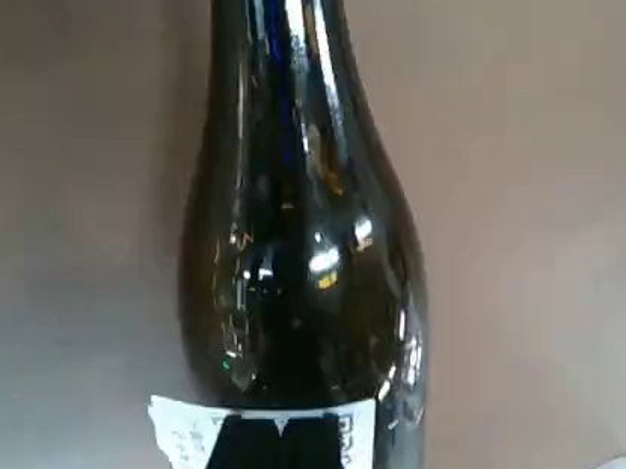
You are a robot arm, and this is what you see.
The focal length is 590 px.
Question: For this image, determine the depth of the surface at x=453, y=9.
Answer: about 21.4 centimetres

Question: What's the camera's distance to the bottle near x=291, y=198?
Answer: about 15.8 centimetres

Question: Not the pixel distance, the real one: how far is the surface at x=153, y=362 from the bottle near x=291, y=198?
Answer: about 11.6 centimetres

